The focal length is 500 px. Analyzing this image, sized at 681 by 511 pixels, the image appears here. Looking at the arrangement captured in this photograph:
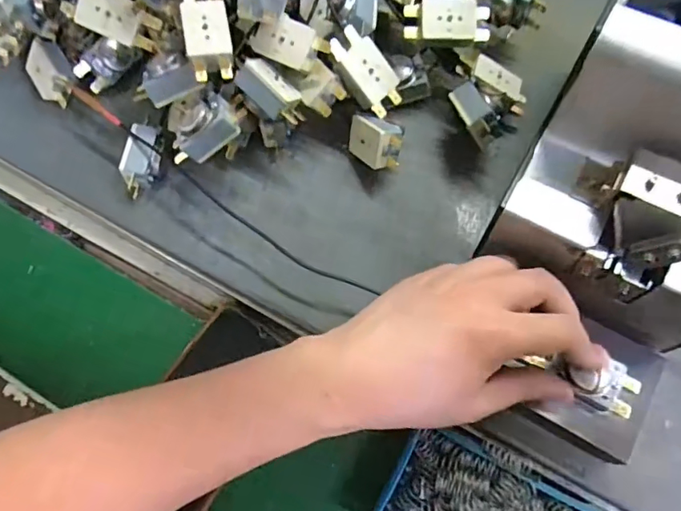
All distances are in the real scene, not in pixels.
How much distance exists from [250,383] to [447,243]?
6.42 inches

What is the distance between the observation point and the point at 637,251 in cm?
24.7

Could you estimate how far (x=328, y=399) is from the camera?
242mm

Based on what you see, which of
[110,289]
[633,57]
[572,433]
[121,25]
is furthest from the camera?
[110,289]

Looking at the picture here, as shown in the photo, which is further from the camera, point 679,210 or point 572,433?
point 572,433

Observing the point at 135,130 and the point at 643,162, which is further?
the point at 135,130

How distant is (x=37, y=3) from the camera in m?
0.343

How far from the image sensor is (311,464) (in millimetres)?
329

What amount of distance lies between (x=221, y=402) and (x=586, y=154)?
9.22 inches

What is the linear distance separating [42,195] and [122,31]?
0.160 m

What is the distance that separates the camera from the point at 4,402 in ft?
1.155

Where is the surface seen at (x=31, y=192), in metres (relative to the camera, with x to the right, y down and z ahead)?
(-0.254, -0.052, 0.410)

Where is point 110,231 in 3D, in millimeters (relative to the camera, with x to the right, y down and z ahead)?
(-178, -18, 388)

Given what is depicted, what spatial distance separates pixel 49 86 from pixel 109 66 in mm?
47

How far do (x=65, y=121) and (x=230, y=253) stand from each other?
18.2 centimetres

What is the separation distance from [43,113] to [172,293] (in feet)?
0.605

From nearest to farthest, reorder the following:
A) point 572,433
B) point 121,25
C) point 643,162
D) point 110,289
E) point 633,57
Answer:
1. point 633,57
2. point 643,162
3. point 572,433
4. point 121,25
5. point 110,289

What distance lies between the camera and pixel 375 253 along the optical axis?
0.337 m

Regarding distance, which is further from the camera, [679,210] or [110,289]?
[110,289]

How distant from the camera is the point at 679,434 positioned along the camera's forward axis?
0.293 metres

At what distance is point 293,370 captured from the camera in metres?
0.255

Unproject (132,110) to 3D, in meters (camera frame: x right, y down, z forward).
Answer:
(-0.168, -0.117, 0.402)

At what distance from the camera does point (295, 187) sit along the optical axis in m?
0.365
